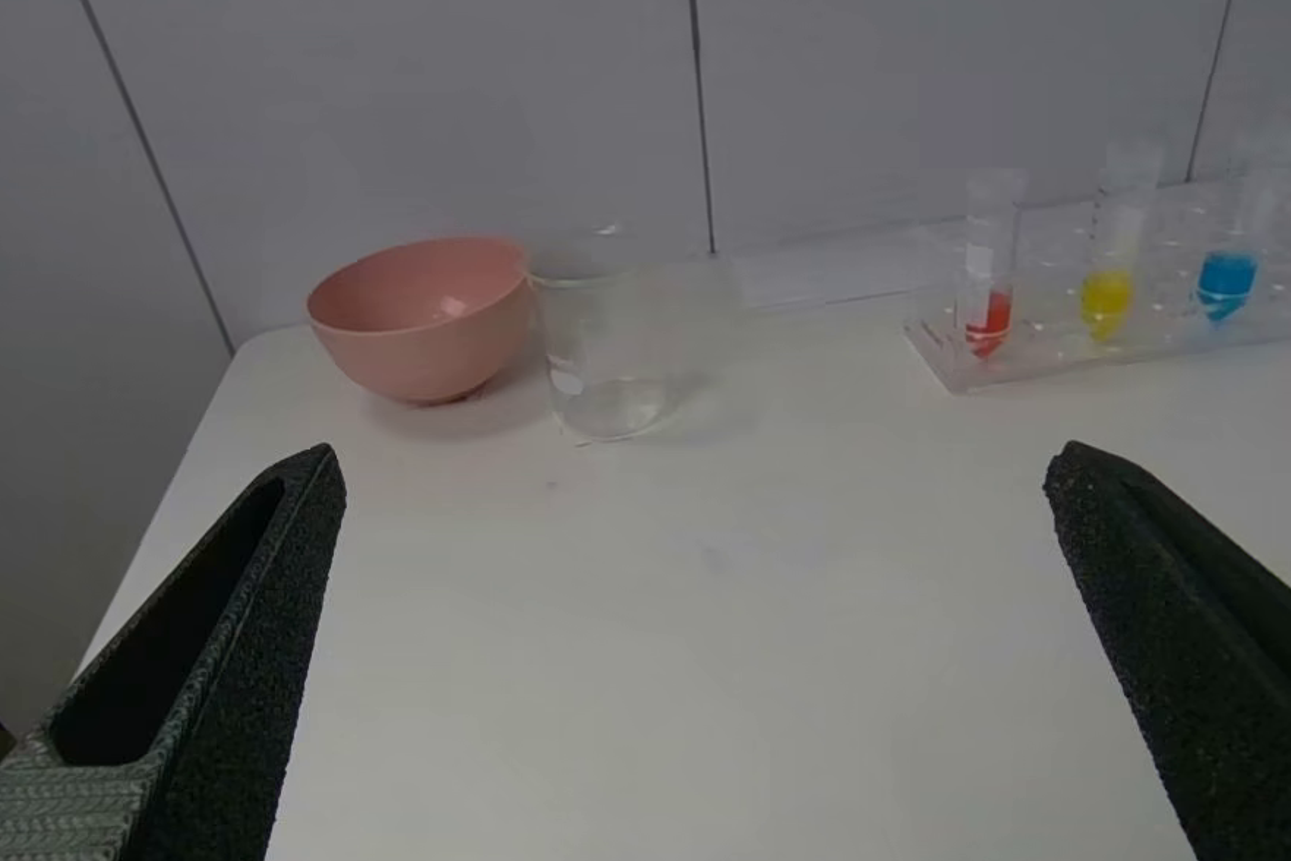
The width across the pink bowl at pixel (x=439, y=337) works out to 5.1 in.
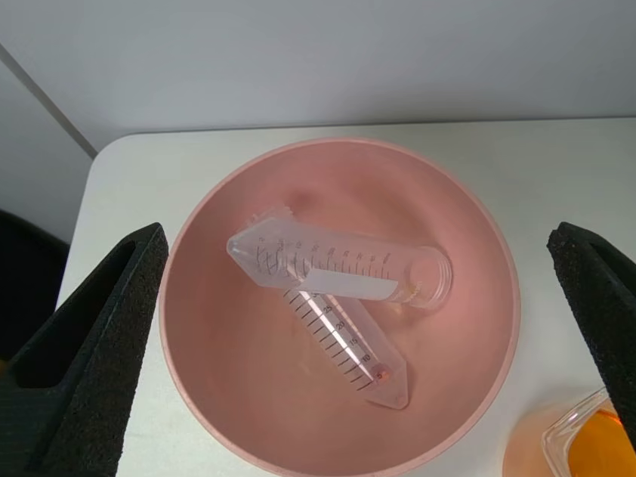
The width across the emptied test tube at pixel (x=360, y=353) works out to 1.1 in.
